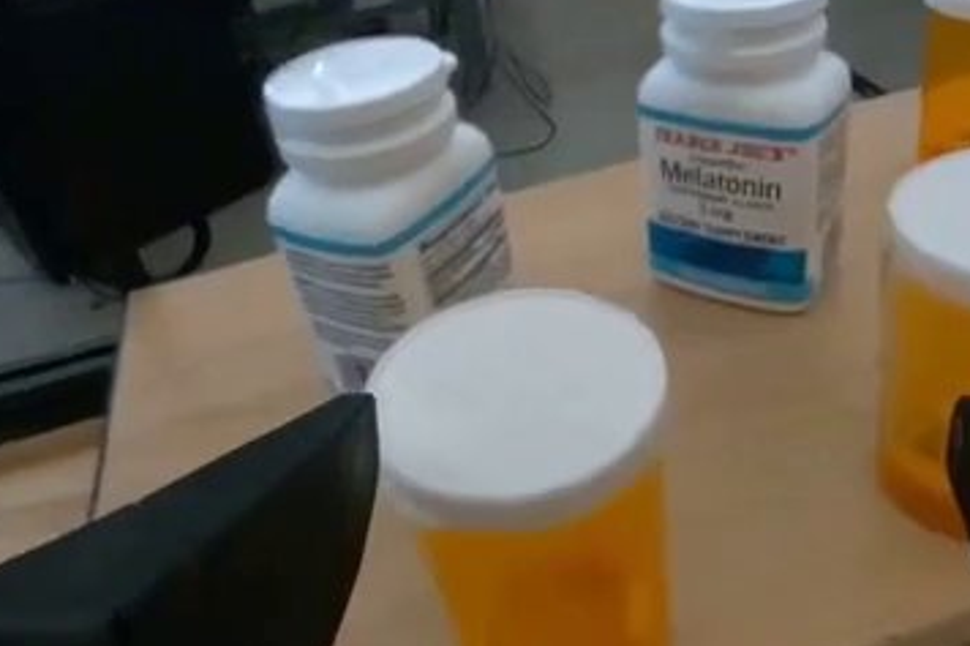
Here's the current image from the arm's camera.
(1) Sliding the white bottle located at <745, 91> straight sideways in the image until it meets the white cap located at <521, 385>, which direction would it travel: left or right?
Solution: Left.
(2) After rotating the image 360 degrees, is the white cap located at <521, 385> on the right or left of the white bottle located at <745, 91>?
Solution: Left.
